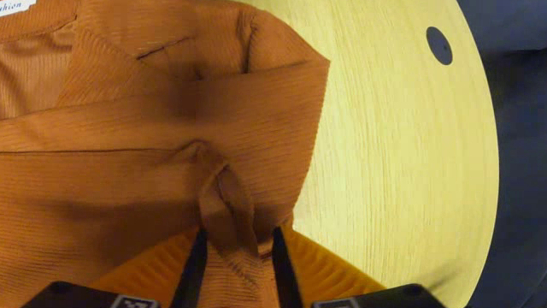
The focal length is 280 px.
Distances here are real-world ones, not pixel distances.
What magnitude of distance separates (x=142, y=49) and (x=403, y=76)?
0.747 feet

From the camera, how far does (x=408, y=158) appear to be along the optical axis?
0.766 ft

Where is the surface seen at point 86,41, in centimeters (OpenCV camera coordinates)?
(-11.5, -7.6, 12.6)

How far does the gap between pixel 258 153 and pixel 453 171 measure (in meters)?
0.241

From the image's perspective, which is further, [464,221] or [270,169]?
[464,221]

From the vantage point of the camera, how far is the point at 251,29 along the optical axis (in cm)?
16.5

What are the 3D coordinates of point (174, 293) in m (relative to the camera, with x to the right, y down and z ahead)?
(-0.033, 0.057, 0.080)

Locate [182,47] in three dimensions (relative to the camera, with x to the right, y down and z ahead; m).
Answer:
(-0.058, -0.077, 0.156)

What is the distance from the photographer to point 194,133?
0.153m

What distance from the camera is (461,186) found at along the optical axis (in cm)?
27.4

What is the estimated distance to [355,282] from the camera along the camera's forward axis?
0.090 metres

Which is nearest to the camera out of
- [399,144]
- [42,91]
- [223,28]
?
[42,91]

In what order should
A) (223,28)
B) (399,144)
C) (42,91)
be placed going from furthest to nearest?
1. (399,144)
2. (223,28)
3. (42,91)

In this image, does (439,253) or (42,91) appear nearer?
(42,91)

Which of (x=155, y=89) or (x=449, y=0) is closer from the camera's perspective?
(x=155, y=89)

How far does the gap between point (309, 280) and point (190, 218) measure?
0.084 m

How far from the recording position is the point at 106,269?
12.2 centimetres

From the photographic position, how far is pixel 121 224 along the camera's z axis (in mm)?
135

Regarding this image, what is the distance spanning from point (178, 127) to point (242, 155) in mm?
42

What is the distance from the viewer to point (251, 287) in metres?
0.155

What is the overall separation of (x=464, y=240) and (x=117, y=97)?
42.3 cm

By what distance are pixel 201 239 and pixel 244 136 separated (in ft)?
0.236

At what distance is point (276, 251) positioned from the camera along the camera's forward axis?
5.11 inches
